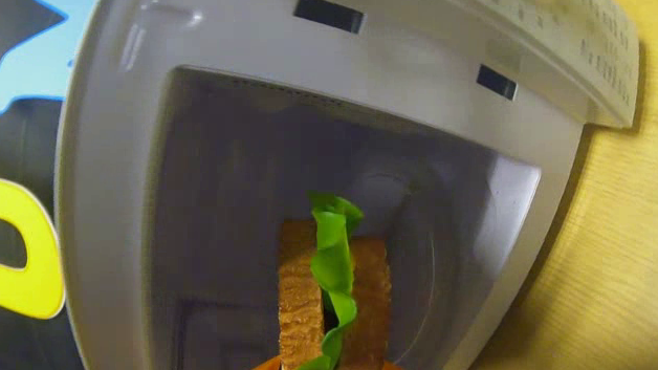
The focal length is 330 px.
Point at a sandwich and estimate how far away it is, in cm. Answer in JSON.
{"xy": [333, 274], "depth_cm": 10.7}
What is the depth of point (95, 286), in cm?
10.0
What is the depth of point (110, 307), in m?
0.105
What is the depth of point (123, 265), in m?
0.102
